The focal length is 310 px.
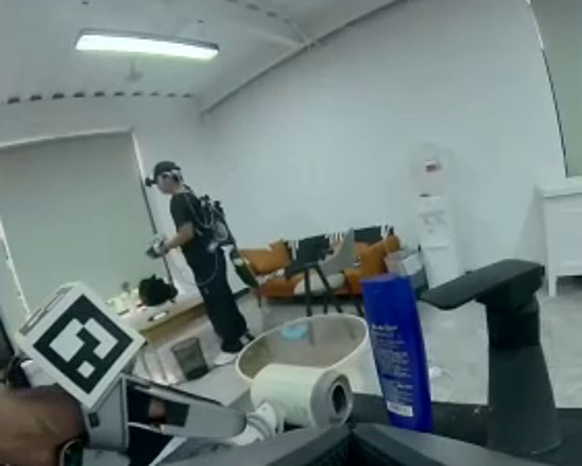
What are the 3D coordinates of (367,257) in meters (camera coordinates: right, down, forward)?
(0.623, 0.201, 2.506)

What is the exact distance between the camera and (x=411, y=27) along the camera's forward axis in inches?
95.01

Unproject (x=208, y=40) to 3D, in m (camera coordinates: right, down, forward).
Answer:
(-0.838, -1.826, 2.841)

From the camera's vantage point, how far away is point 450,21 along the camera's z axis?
219.6cm

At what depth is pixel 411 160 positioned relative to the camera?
2.55 meters

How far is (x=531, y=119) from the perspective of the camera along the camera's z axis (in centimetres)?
194.7

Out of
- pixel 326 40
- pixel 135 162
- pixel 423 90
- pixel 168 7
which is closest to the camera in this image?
pixel 168 7

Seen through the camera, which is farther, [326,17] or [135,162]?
[135,162]

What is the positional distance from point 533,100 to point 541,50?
0.42 metres

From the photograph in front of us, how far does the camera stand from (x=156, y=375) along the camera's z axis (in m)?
2.35

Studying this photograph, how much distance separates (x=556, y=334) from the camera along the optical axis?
50.99 inches

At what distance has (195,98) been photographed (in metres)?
4.09

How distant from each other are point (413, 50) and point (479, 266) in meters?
2.01

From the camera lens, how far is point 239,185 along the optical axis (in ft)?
13.41

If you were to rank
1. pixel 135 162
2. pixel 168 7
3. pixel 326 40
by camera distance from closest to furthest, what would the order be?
pixel 168 7 < pixel 326 40 < pixel 135 162

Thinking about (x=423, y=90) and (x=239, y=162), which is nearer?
(x=423, y=90)

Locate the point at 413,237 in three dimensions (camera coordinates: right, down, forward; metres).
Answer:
(1.131, 0.026, 2.770)

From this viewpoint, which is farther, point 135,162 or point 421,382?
point 135,162

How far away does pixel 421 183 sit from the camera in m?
2.43

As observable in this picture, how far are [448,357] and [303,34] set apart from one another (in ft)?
10.06

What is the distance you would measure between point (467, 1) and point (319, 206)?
2.39 metres

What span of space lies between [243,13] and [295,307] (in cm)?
270.4

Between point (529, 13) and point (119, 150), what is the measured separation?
418.2cm
